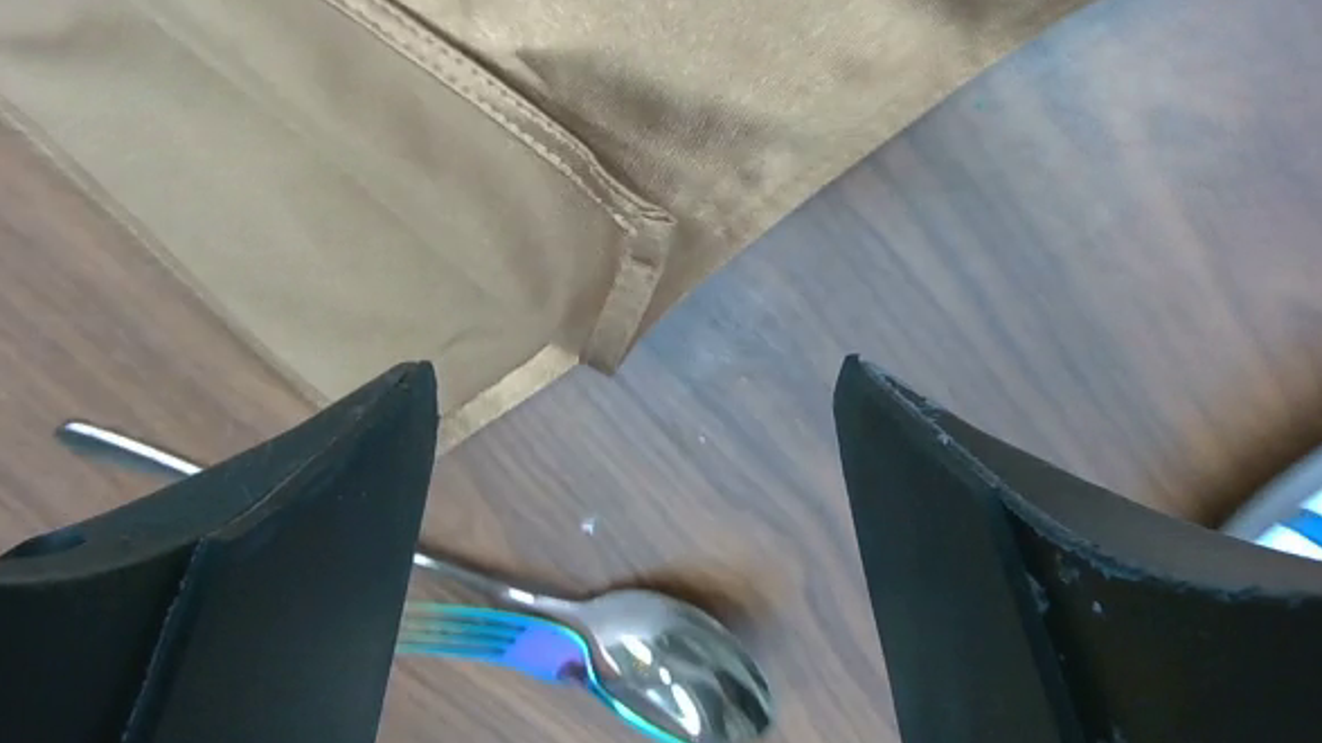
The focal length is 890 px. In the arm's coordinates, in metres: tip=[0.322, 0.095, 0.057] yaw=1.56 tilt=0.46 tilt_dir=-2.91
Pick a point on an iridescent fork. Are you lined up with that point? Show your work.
Iridescent fork: at (530, 645)
Where the gripper would land: (665, 250)
Error right in the image ~ -0.039 m
Error up in the image ~ -0.125 m
Image right, in the arm's axes = (cos(yaw), sin(yaw)) = (cos(1.56), sin(1.56)) = (0.011, 1.000)
Image up, in the arm's axes = (-sin(yaw), cos(yaw)) = (-1.000, 0.011)
Move = error right * image right + error up * image up = -0.039 * (0.011, 1.000) + (-0.125) * (-1.000, 0.011) = (0.125, -0.040) m
Goal = tip + move = (0.322, 0.095) + (0.125, -0.040) = (0.447, 0.055) m
Length of the move = sqrt(0.125**2 + (-0.040)**2) = 0.131 m
Lined up (within 0.02 m)? 0.131 >= 0.02, so no
